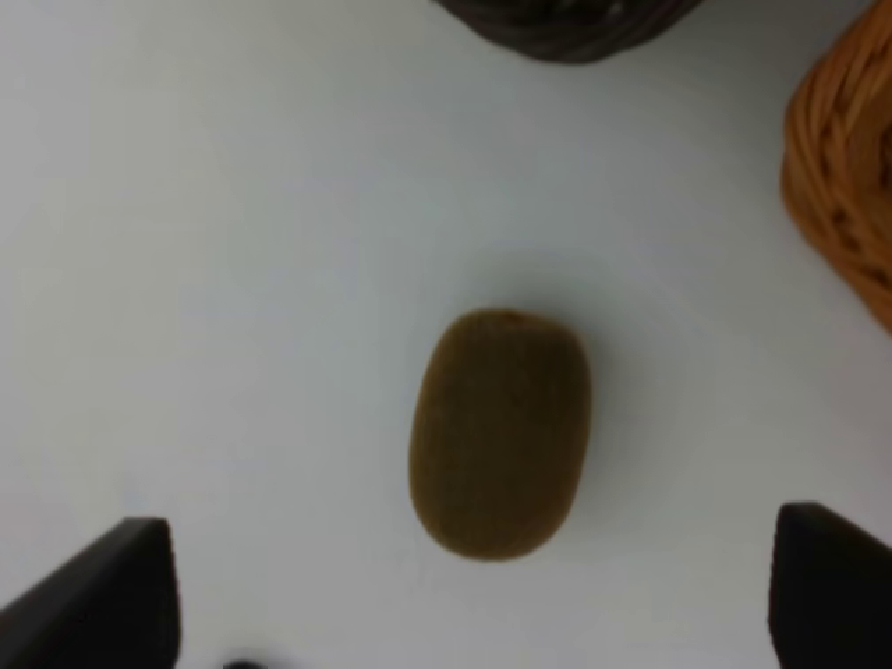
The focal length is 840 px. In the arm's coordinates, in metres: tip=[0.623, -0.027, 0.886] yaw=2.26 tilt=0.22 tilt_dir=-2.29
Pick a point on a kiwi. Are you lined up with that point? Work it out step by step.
Kiwi: pixel (499, 434)
Where the gripper would land: (473, 372)
Gap right in the image: about 0.007 m
Gap up in the image: about -0.018 m
Image right, in the arm's axes = (cos(yaw), sin(yaw)) = (cos(2.26), sin(2.26)) = (-0.636, 0.772)
Image up, in the arm's axes = (-sin(yaw), cos(yaw)) = (-0.772, -0.636)
Move = gap right * image right + gap up * image up = 0.007 * (-0.636, 0.772) + (-0.018) * (-0.772, -0.636) = (0.009, 0.017) m
Goal = tip + move = (0.623, -0.027) + (0.009, 0.017) = (0.632, -0.010) m
Length of the move = sqrt(0.009^2 + 0.017^2) = 0.019 m
Lined up (within 0.02 m)? 0.019 < 0.02, so yes
